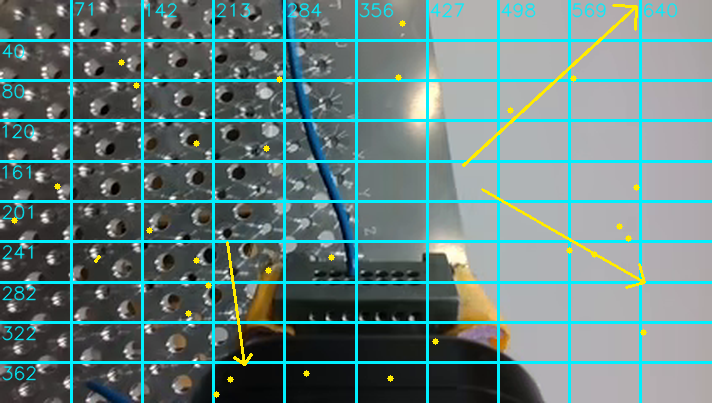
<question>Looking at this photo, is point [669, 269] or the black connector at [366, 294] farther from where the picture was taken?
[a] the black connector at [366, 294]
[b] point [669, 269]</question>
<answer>b</answer>
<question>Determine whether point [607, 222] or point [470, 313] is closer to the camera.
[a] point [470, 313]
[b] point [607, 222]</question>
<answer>a</answer>
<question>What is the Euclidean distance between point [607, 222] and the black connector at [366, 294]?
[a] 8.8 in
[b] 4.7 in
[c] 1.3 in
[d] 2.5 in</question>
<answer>a</answer>
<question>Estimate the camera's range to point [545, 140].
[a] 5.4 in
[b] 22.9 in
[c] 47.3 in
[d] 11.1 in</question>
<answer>d</answer>
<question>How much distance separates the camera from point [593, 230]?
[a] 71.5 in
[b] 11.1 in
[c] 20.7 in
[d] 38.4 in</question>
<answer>b</answer>
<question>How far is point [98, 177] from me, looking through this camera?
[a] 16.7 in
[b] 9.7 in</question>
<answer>b</answer>
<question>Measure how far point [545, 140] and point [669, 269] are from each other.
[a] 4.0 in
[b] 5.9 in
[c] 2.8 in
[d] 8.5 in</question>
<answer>a</answer>
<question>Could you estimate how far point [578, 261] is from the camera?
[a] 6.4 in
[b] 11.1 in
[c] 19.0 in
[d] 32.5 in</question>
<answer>b</answer>
